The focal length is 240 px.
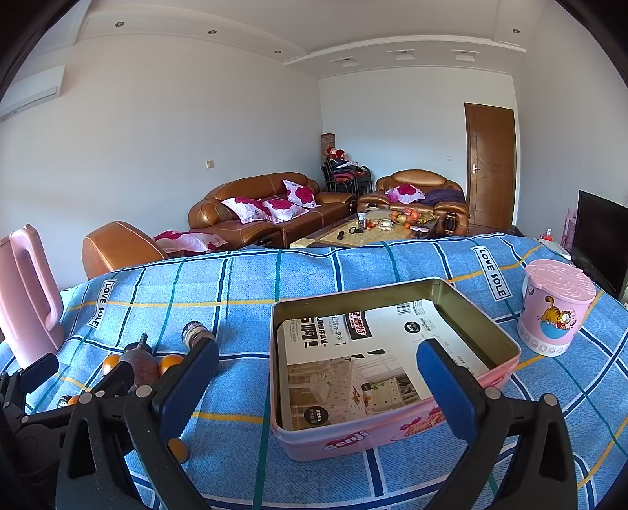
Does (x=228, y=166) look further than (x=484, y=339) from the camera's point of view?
Yes

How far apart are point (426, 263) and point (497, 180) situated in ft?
13.30

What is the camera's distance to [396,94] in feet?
10.30

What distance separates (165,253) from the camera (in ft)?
3.10

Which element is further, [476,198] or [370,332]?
[476,198]

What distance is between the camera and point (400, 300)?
274 millimetres

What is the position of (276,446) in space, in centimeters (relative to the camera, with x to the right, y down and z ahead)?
(-3.0, 13.3, 14.5)

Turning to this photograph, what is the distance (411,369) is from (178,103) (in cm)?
285.6

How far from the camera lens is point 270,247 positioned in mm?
2009

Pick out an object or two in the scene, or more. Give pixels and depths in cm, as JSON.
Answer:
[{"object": "tin", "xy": [393, 428], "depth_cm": 12.6}]

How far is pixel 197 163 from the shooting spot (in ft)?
7.16

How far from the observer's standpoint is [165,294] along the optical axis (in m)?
0.30

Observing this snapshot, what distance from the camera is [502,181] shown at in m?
2.85

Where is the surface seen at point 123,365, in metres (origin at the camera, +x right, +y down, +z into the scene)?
(-0.128, 0.063, 0.113)

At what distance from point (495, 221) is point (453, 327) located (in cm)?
415.6

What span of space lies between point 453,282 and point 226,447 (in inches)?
12.65

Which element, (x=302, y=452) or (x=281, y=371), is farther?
(x=281, y=371)

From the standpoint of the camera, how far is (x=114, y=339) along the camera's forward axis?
245mm
